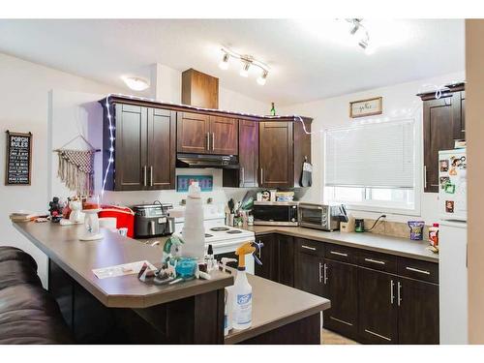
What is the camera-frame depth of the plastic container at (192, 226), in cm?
113.7
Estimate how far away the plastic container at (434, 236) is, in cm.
276.0
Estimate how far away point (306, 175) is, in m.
4.266
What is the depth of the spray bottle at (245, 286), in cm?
122.6
